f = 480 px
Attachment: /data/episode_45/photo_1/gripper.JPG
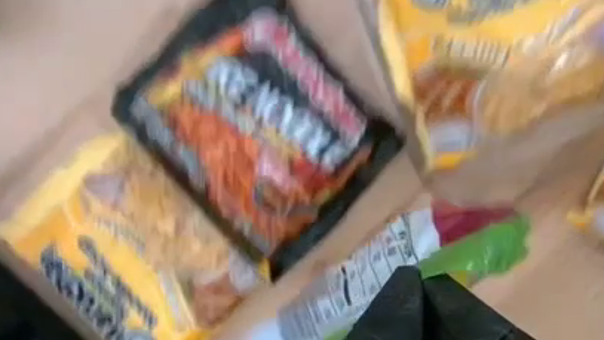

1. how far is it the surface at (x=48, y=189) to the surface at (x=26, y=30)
10.4 cm
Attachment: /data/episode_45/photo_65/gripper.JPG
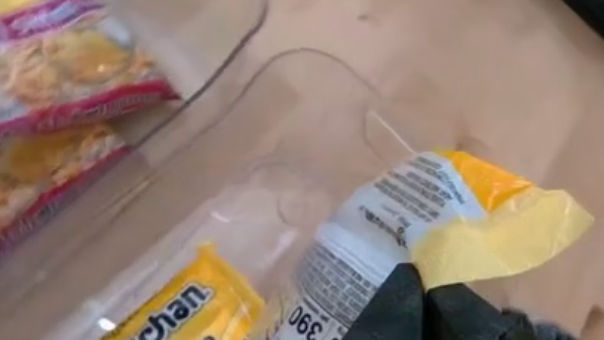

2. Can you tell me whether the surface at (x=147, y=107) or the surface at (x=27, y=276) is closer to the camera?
The surface at (x=27, y=276)
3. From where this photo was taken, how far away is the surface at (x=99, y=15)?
30.7 cm
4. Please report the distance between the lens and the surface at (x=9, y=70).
25.3 cm
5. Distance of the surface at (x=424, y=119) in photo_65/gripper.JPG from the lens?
37.9 cm
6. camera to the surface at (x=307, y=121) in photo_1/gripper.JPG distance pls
28.8 cm
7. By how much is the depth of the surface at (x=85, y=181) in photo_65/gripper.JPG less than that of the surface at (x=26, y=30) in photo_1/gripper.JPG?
5.6 cm
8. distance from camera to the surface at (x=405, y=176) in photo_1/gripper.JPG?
31.0 cm
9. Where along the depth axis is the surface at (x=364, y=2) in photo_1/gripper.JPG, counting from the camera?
29.6 cm
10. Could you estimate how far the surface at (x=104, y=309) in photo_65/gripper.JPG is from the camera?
28.4 cm
